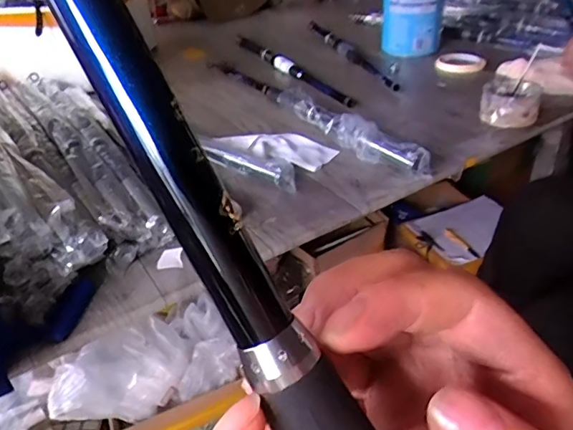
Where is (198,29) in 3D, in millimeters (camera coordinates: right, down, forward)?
(-209, -438, 1139)

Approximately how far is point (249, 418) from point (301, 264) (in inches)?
45.64

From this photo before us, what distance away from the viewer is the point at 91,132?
68.3cm

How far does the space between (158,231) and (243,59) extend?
668 mm

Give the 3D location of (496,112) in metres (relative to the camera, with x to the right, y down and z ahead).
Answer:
(0.311, -0.151, 0.711)

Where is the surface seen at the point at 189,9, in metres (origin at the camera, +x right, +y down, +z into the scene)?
(-0.262, -0.553, 1.297)

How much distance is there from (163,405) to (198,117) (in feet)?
1.811

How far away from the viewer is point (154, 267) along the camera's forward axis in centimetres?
50.5

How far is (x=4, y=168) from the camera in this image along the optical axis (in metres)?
0.527

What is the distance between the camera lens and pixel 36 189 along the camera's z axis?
20.02 inches

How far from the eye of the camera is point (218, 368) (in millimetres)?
982

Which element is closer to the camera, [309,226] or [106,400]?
[309,226]

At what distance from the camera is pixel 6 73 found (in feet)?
3.139

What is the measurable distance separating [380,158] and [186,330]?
61.4 centimetres

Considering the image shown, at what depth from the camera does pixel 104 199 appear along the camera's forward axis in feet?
1.759

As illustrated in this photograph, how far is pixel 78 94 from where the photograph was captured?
860 millimetres

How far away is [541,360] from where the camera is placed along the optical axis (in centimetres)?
13.6

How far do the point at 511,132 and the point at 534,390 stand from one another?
2.169ft

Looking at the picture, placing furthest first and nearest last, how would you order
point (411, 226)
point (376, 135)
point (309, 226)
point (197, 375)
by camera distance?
1. point (411, 226)
2. point (197, 375)
3. point (376, 135)
4. point (309, 226)

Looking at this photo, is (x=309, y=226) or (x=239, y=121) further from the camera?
(x=239, y=121)

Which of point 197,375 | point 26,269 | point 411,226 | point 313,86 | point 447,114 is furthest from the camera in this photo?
point 411,226

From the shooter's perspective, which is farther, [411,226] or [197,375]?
[411,226]

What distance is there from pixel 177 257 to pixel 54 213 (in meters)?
0.128
